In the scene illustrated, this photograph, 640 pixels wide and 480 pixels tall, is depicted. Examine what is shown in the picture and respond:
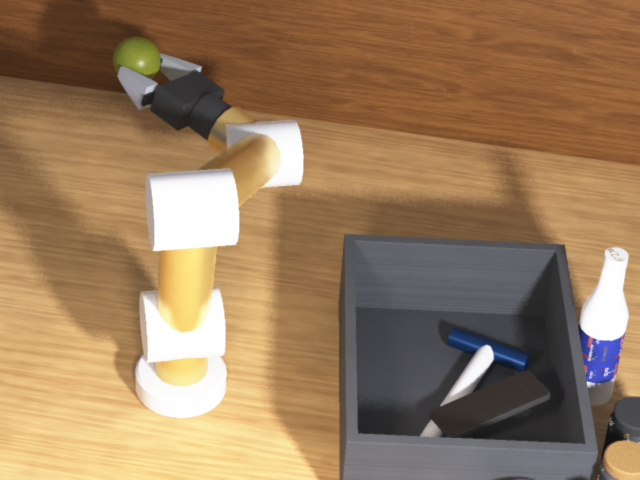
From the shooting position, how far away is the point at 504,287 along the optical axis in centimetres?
257.5

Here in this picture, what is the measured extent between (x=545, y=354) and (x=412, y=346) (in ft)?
0.594

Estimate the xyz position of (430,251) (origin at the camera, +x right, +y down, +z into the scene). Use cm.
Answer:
(15.0, 1.6, 253.7)

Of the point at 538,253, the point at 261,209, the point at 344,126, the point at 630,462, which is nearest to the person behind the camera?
the point at 630,462

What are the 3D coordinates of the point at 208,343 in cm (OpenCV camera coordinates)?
(-14.0, 13.0, 235.2)

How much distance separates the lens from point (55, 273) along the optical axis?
262.1cm

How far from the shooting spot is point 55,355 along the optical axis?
8.160 feet

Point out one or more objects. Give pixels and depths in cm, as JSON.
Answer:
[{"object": "phone", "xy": [489, 405], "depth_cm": 238.1}]

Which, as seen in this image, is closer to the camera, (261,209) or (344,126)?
(261,209)

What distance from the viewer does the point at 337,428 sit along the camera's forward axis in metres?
2.409

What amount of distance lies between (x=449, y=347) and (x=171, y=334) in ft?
1.366

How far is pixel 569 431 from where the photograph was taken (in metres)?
2.358

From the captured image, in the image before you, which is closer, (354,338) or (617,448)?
(617,448)

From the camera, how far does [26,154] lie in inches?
111.78

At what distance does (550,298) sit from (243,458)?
49.9 centimetres

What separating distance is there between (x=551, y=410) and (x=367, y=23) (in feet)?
2.322

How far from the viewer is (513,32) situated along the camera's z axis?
2.804 m

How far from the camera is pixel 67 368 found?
97.19 inches
